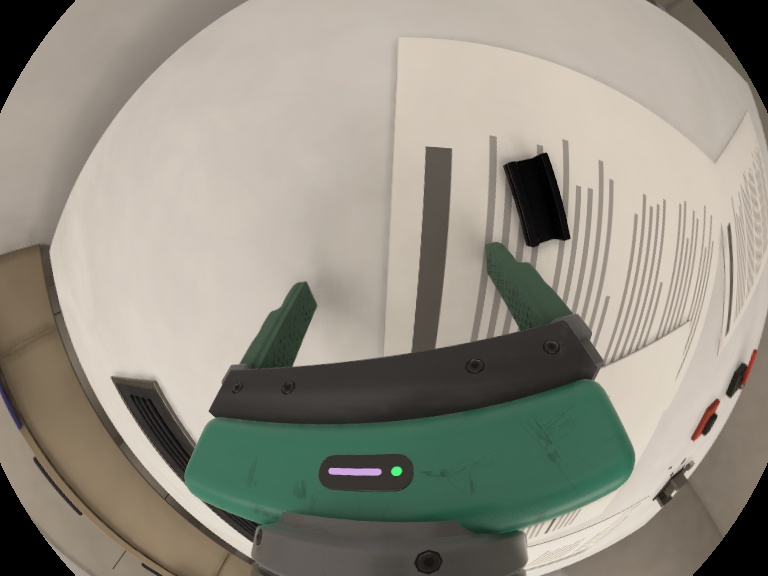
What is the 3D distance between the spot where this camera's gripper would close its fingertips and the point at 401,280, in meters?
0.017

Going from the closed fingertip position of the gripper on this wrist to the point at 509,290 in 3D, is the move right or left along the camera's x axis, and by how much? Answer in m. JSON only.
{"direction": "right", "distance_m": 0.051}

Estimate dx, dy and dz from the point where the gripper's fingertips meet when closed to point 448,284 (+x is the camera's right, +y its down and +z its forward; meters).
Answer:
(0.036, 0.005, 0.013)

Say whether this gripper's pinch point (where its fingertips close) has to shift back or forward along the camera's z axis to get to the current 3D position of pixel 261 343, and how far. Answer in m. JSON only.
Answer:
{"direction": "back", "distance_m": 0.045}

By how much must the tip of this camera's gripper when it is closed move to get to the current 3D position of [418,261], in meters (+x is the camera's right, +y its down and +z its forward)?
(0.015, -0.010, 0.011)

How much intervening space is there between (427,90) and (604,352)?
255 millimetres

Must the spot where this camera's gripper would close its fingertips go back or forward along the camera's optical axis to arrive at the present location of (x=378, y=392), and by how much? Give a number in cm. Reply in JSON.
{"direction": "back", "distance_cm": 9.5}

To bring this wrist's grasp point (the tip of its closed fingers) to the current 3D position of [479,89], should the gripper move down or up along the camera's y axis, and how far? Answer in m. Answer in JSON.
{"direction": "up", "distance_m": 0.127}

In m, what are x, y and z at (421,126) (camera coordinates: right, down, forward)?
(0.024, -0.104, 0.140)

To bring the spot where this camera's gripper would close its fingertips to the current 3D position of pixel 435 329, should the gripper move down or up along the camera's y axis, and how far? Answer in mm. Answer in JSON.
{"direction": "down", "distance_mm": 36}

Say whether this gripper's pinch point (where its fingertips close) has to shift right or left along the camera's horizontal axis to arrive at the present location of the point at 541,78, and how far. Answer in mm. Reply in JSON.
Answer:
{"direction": "right", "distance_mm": 108}

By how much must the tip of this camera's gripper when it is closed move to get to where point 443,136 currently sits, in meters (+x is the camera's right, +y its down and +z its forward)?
(0.031, -0.090, -0.012)

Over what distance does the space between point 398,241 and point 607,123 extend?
20.1cm

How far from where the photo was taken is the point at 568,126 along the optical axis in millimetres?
123

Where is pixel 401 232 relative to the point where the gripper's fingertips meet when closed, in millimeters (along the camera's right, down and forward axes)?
(4, -28, 8)

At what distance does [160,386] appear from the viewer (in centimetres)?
25.1

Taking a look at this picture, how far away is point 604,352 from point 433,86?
0.837 feet

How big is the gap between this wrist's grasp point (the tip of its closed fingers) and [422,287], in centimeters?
2.5

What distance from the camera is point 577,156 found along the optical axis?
0.421 feet

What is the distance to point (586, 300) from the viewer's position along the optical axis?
154mm
